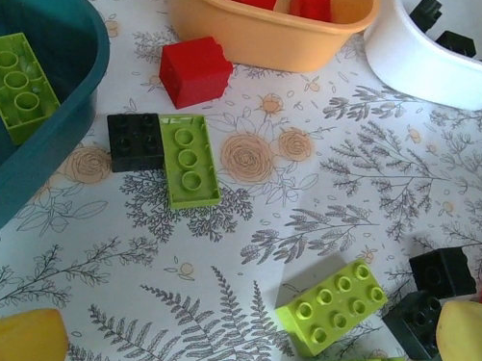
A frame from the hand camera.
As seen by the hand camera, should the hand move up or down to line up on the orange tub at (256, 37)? up
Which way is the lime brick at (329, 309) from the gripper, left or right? right
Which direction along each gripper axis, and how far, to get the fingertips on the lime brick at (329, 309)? right: 1.9 in, down: 3.6 in, forward: 3.9 in
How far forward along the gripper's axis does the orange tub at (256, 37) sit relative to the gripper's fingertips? around 8.5 in
